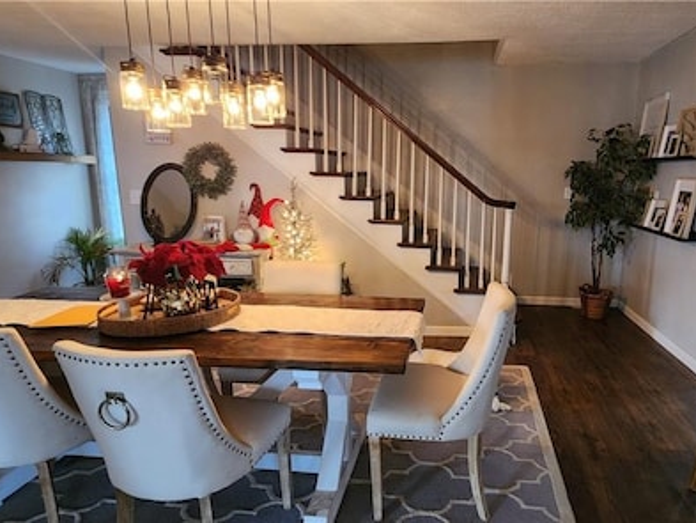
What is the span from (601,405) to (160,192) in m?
3.90

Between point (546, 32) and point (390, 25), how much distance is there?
3.67 feet

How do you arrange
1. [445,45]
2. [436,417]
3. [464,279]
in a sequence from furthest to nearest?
1. [445,45]
2. [464,279]
3. [436,417]

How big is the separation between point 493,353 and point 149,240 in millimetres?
3782

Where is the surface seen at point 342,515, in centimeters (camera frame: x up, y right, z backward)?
(-102, -1, -204)

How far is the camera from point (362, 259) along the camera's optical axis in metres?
4.23

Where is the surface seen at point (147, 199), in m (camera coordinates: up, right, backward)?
(0.54, -1.70, -4.66)

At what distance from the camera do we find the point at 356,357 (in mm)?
1733

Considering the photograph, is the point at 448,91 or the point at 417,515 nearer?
the point at 417,515

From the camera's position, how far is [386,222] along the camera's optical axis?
4.08 metres

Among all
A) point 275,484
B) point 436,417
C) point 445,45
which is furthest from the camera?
point 445,45

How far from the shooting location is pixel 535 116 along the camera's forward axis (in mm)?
4668

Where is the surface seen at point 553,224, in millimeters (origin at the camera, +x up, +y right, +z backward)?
(381, 2104, -4830)

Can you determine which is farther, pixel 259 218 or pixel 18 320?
pixel 259 218

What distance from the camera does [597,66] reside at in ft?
14.6

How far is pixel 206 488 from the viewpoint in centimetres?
165

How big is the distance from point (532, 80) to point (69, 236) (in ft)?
16.3

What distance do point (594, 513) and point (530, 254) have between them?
3.35m

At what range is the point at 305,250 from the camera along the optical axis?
4190 mm

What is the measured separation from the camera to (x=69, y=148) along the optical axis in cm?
575

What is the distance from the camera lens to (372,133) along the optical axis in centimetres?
481

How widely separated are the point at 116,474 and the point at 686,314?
3537 millimetres
